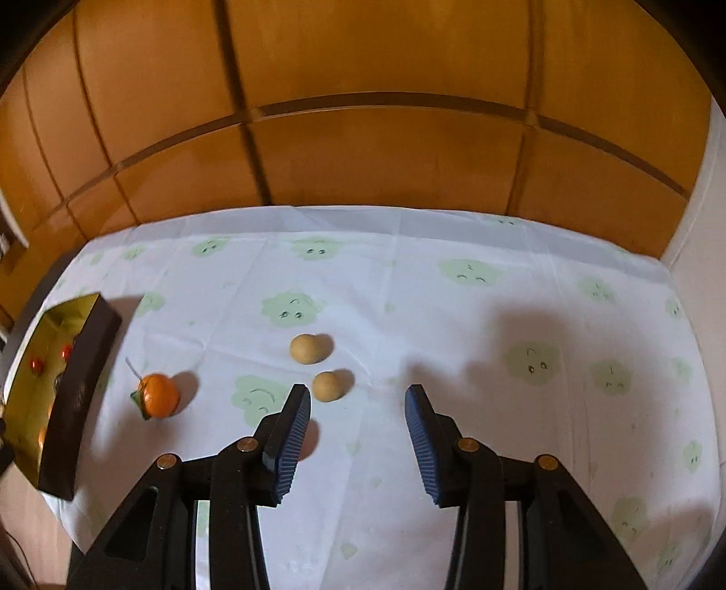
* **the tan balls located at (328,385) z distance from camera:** 0.205 m
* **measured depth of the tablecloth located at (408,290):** 0.276 m
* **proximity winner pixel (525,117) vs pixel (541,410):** Pixel (541,410)
